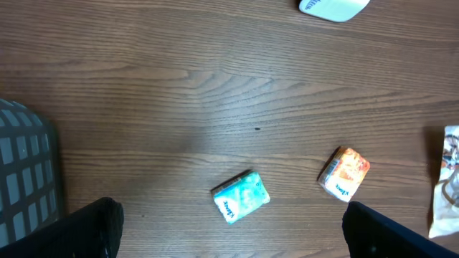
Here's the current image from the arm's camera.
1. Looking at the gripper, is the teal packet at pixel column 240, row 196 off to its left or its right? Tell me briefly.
Looks like right.
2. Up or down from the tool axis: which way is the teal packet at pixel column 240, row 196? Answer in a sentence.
For pointing at the teal packet at pixel column 240, row 196, the required vertical shift in the gripper's own frame is down.
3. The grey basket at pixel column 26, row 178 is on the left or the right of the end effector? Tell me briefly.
Left!
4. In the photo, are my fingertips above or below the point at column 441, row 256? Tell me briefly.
In the photo, the fingertips are above the point at column 441, row 256.
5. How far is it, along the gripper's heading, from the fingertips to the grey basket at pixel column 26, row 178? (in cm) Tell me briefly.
Approx. 11.0 cm.
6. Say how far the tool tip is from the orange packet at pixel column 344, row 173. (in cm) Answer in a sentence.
The fingertips are 32.9 cm from the orange packet at pixel column 344, row 173.
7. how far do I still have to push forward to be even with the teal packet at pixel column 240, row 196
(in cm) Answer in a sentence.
That'd be 19.3 cm.
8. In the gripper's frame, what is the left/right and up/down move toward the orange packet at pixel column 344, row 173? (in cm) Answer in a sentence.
The sideways and vertical offset from the gripper's axis to the orange packet at pixel column 344, row 173 is 18.0 cm right and 15.1 cm down.
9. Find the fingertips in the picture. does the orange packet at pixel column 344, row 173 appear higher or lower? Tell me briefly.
The orange packet at pixel column 344, row 173 is higher in the picture.
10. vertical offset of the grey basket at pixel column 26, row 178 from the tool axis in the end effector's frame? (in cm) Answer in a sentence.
For the arm to point straight at the grey basket at pixel column 26, row 178, its up/down shift in the tool frame is 7.0 cm down.
